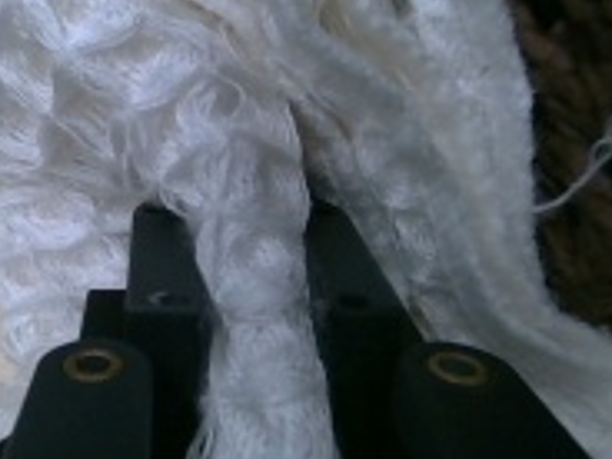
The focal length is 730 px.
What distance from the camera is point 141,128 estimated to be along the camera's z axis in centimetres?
9.0

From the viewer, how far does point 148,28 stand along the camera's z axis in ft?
0.29

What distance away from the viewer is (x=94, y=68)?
8.9 cm

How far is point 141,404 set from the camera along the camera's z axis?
6.4 centimetres

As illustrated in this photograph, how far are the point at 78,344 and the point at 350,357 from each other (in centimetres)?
2.8

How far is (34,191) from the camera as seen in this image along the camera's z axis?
0.343ft

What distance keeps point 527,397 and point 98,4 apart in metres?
0.07

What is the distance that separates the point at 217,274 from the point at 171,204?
0.045 ft

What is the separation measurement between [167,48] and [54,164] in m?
0.03

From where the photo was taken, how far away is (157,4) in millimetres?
88

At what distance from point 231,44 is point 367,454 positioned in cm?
5.0

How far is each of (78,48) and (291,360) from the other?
4.7cm

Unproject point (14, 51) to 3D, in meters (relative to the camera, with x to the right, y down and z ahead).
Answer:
(-0.038, -0.024, 0.090)

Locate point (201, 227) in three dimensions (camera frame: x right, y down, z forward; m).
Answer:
(-0.013, 0.000, 0.087)

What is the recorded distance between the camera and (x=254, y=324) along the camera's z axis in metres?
0.08

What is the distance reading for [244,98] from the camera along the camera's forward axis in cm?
8.9

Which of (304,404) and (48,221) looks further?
(48,221)

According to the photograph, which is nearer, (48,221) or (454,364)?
(454,364)

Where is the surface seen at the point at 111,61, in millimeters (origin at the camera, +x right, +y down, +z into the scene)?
(-25, -21, 89)

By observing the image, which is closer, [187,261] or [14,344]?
[187,261]

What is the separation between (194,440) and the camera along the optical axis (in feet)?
0.26
